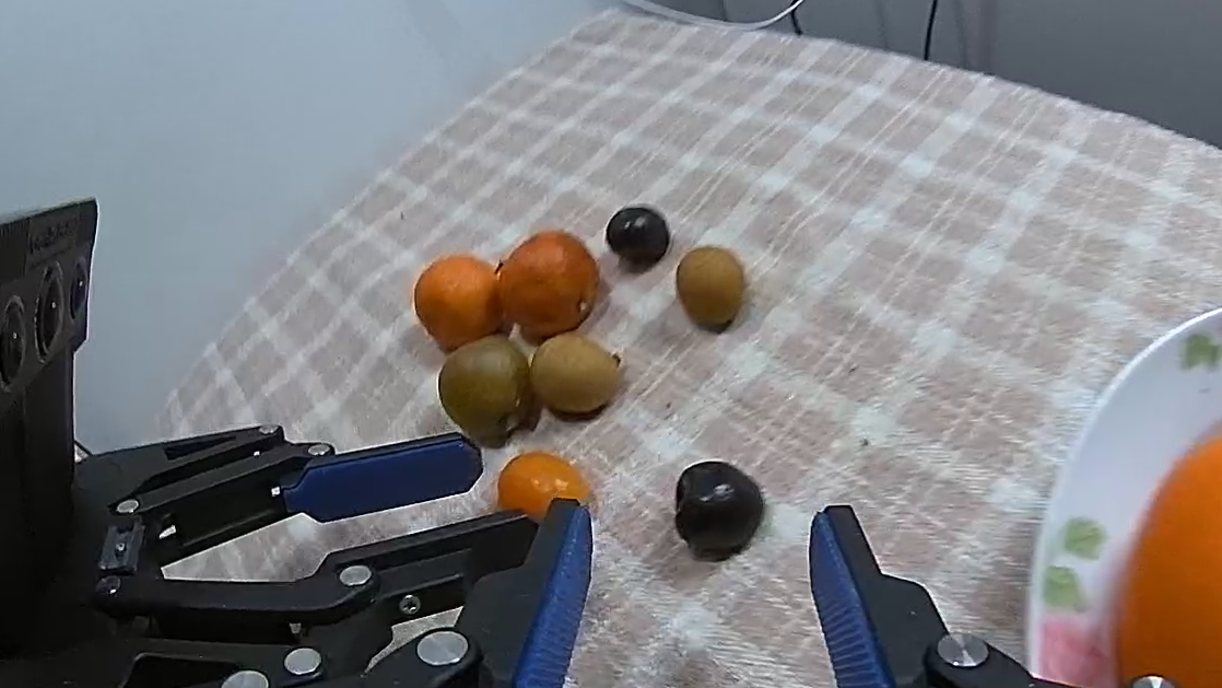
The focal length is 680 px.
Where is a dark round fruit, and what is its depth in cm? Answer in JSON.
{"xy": [721, 506], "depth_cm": 17.3}
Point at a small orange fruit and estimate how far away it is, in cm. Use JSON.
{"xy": [1213, 590], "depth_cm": 8.7}
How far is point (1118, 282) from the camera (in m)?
0.199
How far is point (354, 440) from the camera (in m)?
0.249
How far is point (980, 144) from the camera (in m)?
0.258
